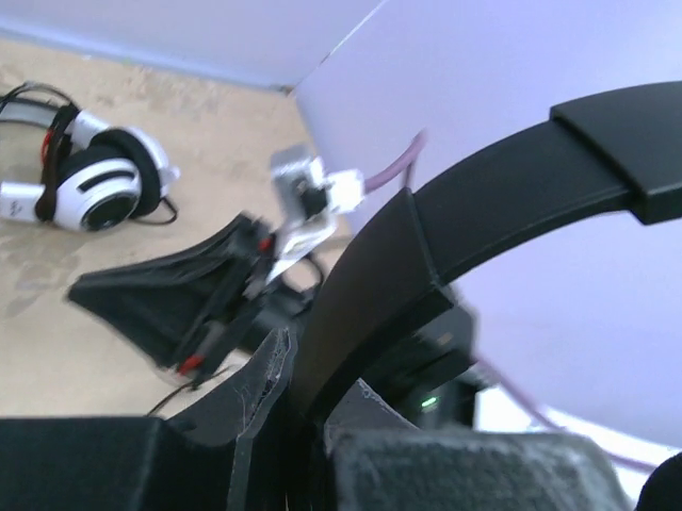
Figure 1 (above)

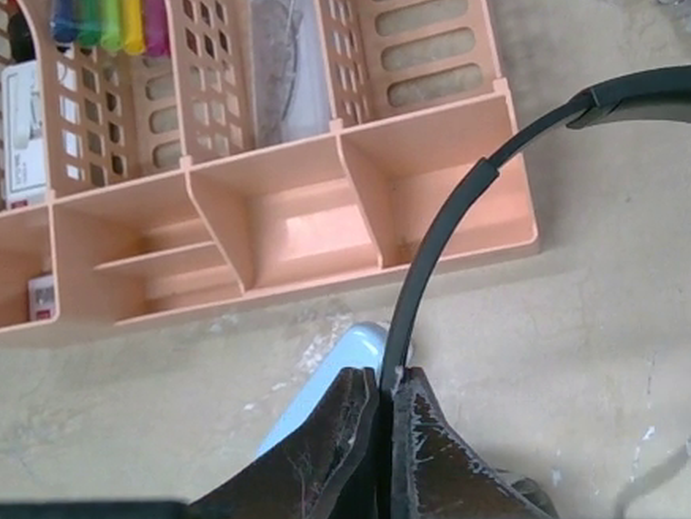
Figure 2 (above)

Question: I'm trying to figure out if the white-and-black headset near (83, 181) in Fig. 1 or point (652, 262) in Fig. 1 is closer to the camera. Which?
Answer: the white-and-black headset near (83, 181) in Fig. 1

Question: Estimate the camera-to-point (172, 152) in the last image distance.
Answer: around 45.9 cm

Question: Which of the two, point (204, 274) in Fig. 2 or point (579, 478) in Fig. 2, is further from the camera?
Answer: point (204, 274) in Fig. 2

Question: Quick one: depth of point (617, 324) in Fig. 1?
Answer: around 64.7 cm

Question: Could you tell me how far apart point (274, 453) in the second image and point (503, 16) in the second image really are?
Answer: around 36.8 cm

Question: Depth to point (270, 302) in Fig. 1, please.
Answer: around 27.6 cm

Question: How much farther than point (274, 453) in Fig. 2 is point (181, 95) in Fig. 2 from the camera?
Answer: around 26.4 cm

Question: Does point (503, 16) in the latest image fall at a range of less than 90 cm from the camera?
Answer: yes

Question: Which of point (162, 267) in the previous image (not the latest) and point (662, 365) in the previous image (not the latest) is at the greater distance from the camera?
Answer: point (662, 365) in the previous image (not the latest)

